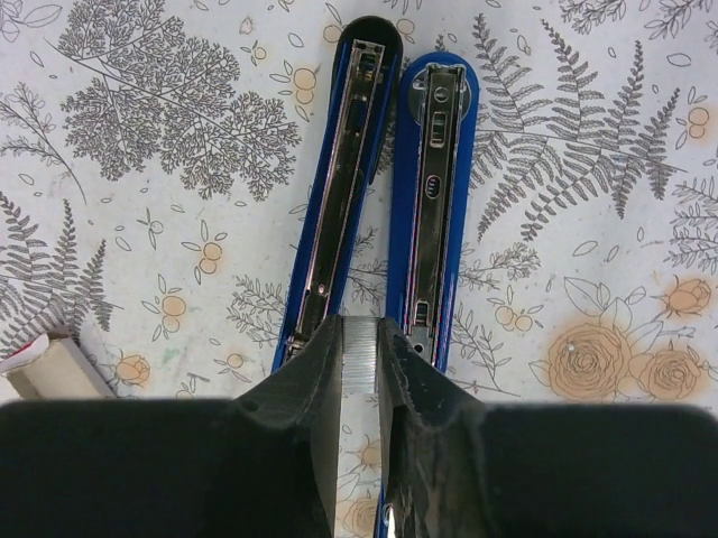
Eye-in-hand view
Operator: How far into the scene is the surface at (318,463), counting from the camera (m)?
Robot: 0.068
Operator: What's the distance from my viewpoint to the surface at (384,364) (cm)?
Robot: 10.1
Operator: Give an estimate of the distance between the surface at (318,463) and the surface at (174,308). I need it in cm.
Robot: 18.6
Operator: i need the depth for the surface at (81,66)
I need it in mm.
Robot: 214
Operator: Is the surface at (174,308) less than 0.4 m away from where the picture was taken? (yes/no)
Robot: Yes.
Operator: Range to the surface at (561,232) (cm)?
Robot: 20.9
